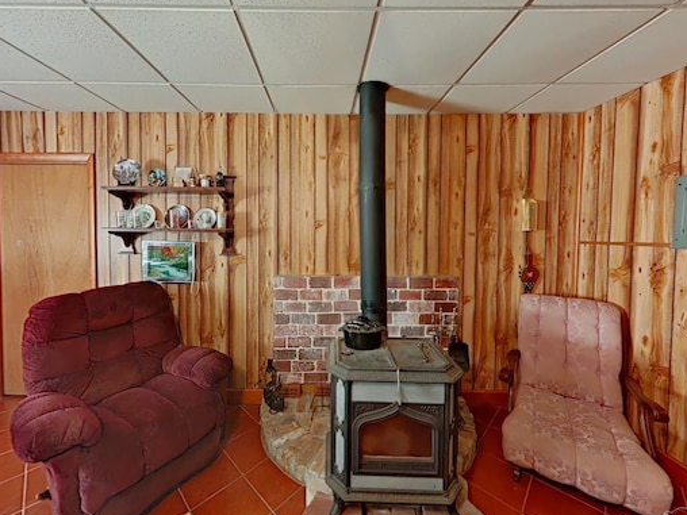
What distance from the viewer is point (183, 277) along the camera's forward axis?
260 centimetres

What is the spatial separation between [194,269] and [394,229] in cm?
166

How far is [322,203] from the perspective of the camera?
264cm

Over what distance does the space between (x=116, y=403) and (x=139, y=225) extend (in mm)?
1327

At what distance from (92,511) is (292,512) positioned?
0.94 metres

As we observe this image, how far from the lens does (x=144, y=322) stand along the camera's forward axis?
7.63 ft

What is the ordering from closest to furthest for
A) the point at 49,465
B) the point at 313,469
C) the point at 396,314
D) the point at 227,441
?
the point at 49,465 → the point at 313,469 → the point at 227,441 → the point at 396,314

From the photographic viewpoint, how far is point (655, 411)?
1.88 metres

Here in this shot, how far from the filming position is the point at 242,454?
7.13ft

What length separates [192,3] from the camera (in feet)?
4.11

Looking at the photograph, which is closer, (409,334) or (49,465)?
(49,465)

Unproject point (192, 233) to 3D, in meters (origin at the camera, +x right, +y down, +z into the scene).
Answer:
(-1.24, -0.21, 2.59)

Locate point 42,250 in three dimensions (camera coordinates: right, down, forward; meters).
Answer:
(-2.50, -0.06, 2.56)

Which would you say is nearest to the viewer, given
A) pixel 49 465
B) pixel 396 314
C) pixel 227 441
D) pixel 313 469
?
pixel 49 465

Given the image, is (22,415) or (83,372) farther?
(83,372)

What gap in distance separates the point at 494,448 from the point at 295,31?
109 inches

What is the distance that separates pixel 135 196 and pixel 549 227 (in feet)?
11.0

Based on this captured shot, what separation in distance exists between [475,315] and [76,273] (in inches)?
130

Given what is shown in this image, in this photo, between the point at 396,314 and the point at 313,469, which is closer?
the point at 313,469

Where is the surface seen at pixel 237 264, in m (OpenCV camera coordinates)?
(-0.88, 0.05, 2.65)

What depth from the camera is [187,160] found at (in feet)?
8.36

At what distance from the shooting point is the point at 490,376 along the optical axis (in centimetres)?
285

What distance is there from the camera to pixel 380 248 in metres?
2.02
